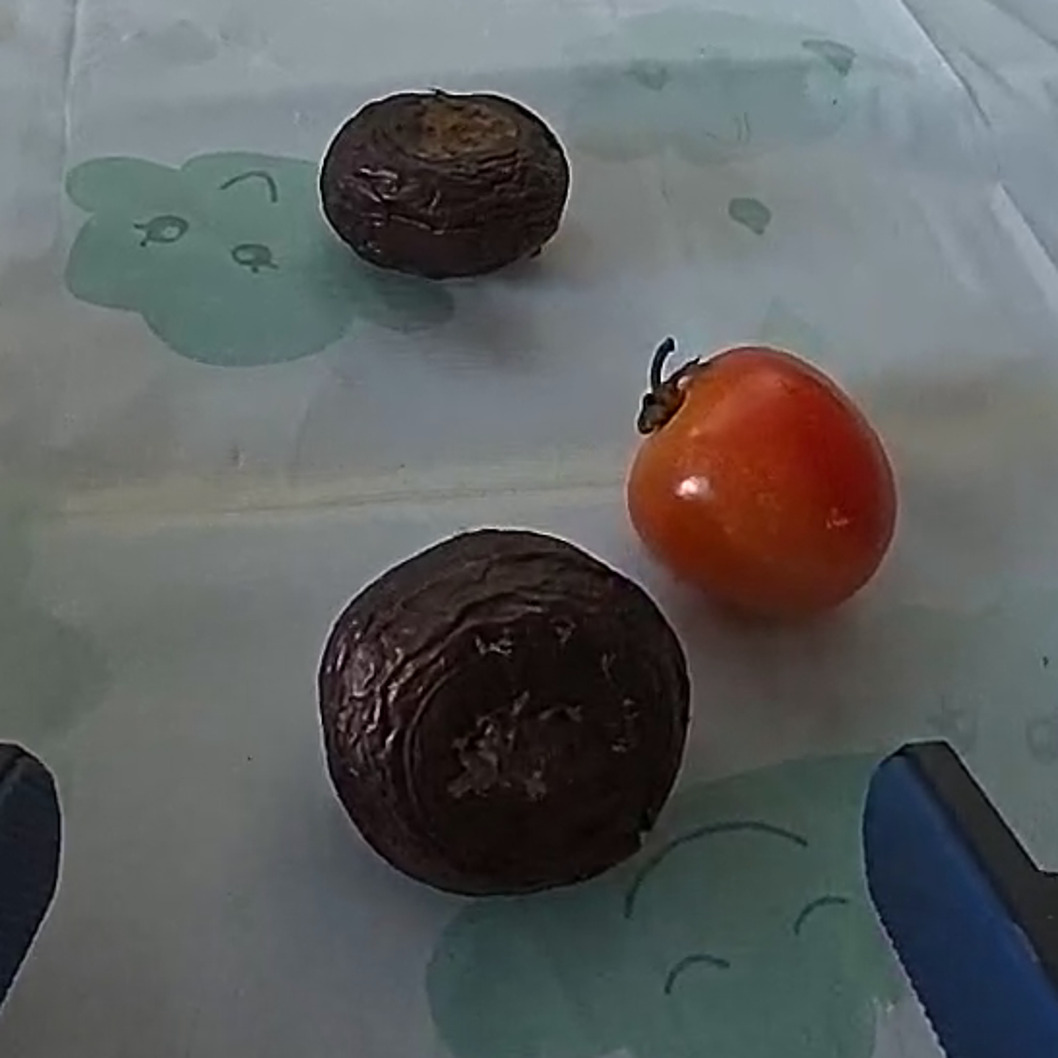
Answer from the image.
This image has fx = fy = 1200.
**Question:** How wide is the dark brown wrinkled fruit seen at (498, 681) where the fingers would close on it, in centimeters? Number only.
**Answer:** 3.9

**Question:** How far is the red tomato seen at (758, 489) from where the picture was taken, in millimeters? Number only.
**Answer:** 136

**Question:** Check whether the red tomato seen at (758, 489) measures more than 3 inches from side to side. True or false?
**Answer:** False.

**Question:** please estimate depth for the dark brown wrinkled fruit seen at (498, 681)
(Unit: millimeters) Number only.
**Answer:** 118

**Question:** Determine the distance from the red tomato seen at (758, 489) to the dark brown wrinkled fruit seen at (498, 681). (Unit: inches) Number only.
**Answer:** 1.6

